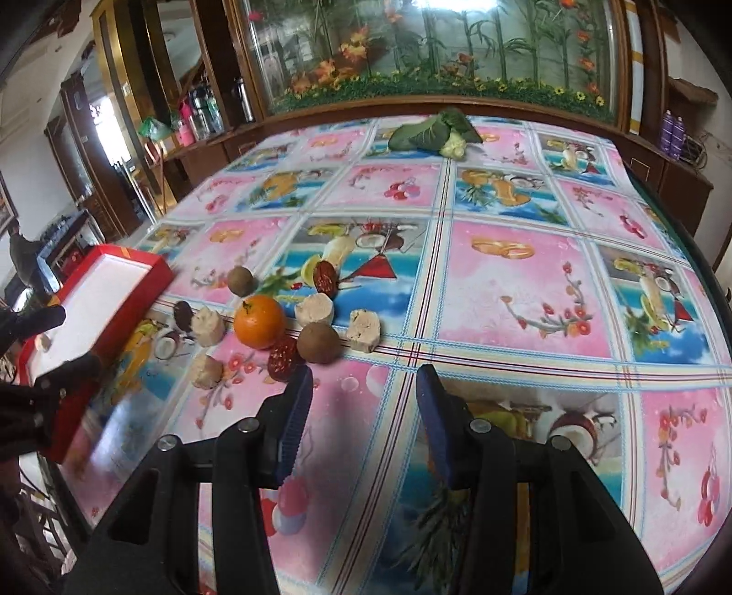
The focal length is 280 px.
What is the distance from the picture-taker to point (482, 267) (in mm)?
194

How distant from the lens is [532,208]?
24.0 centimetres

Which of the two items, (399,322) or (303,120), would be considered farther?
(303,120)

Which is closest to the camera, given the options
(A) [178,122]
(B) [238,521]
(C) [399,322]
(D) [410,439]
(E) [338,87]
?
(B) [238,521]

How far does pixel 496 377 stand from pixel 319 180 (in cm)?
32.1

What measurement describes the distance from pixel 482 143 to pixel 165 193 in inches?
86.25

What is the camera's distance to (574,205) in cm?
23.7

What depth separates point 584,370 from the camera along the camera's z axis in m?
0.124

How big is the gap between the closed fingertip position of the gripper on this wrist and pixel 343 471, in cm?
4.7

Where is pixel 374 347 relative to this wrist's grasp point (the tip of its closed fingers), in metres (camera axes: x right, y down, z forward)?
(0.006, -0.011, 0.030)

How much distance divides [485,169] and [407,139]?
0.425 feet

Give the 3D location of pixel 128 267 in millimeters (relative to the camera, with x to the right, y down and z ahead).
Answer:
(-320, -46, 284)

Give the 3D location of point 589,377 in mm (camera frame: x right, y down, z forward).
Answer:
(132, 44, 120)

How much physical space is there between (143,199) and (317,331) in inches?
98.12

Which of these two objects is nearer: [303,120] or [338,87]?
[338,87]

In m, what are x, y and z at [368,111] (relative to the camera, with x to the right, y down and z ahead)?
(0.023, -0.834, 1.032)

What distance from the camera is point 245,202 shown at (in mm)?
347

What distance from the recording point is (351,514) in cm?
10.1

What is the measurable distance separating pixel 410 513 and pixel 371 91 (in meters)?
1.383

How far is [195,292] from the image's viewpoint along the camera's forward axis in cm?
23.1

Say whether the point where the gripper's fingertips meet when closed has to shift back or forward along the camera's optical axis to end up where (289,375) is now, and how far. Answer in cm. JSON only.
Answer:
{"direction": "forward", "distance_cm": 2.0}

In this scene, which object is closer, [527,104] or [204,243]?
[204,243]

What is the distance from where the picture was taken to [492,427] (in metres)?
0.073

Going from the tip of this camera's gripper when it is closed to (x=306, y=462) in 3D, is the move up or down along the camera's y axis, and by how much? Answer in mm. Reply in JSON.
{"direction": "down", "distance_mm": 43}

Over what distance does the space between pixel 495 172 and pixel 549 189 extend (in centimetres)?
7.5

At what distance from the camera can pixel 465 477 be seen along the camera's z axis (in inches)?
2.46

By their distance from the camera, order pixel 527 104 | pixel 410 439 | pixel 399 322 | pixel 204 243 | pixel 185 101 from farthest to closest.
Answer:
pixel 185 101, pixel 527 104, pixel 204 243, pixel 399 322, pixel 410 439
